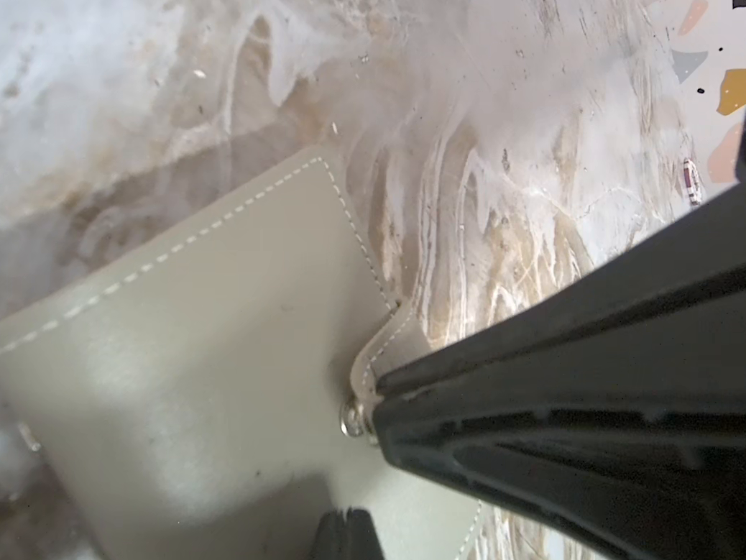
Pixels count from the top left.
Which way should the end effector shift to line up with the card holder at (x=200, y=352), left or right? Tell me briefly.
Left!
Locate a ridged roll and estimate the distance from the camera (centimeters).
The camera can't see the ridged roll from here.
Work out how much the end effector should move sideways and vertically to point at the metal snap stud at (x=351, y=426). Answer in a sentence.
Translate 0.2 centimeters to the right and 1.4 centimeters up.
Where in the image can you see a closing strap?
(x=376, y=349)
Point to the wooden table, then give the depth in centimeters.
I can't spot any wooden table.
